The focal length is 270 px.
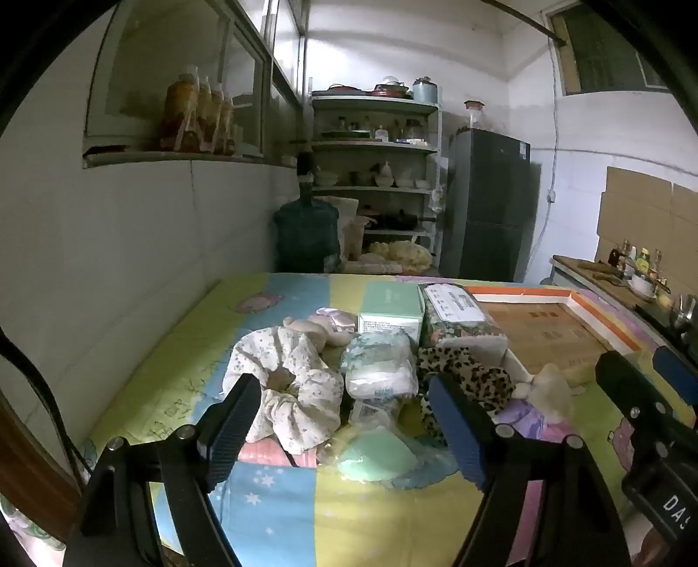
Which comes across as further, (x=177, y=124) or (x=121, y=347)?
(x=177, y=124)

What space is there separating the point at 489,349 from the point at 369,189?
187.1cm

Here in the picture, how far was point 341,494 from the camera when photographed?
0.160 metres

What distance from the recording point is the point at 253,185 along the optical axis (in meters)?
0.745

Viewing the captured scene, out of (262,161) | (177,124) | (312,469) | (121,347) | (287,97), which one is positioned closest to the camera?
(312,469)

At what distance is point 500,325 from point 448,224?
2.014 meters

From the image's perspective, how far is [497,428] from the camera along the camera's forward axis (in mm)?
67

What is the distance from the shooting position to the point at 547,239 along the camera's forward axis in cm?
167.9

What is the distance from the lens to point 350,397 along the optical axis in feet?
0.699

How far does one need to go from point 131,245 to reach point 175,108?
26.1 cm

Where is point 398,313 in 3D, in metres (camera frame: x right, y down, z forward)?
(0.051, 0.009, 0.266)

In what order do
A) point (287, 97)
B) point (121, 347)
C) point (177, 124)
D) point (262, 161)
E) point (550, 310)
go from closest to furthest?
point (121, 347)
point (177, 124)
point (550, 310)
point (262, 161)
point (287, 97)

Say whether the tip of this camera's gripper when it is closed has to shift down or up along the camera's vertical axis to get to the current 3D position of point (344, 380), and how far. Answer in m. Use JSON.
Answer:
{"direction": "down", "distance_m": 0.028}

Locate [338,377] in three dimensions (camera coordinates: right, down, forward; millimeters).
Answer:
(-6, 57, 201)

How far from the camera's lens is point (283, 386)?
209 millimetres

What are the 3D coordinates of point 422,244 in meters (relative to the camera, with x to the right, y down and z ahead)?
(0.639, -0.505, 2.174)

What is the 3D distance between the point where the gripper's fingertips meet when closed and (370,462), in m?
0.071

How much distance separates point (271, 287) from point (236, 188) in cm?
33.7

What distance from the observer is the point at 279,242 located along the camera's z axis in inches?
41.43

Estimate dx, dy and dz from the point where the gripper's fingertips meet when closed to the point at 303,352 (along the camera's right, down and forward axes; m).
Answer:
(-0.035, 0.004, 0.083)

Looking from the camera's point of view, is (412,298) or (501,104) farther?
(501,104)

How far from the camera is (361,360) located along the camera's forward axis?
0.214m

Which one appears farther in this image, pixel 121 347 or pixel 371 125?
pixel 371 125

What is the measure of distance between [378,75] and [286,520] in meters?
2.682

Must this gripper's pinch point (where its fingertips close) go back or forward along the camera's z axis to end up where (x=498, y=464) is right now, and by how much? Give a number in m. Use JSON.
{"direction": "back", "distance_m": 0.076}

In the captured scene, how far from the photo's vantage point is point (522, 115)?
159.7cm
